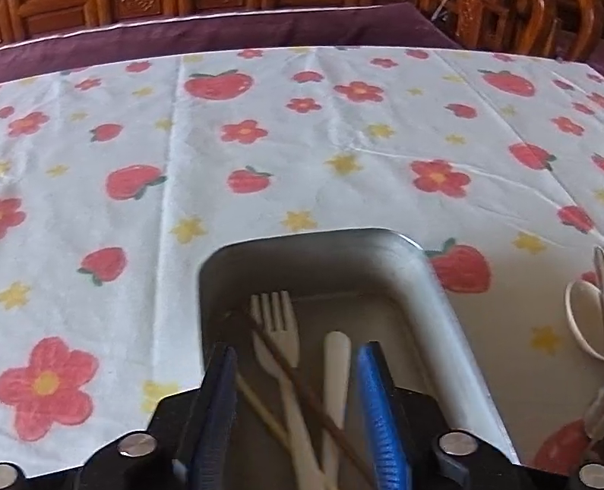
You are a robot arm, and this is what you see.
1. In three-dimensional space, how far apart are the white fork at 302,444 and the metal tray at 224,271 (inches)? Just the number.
3.9
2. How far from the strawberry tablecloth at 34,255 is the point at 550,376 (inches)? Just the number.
14.4
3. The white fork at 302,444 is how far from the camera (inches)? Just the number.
8.4
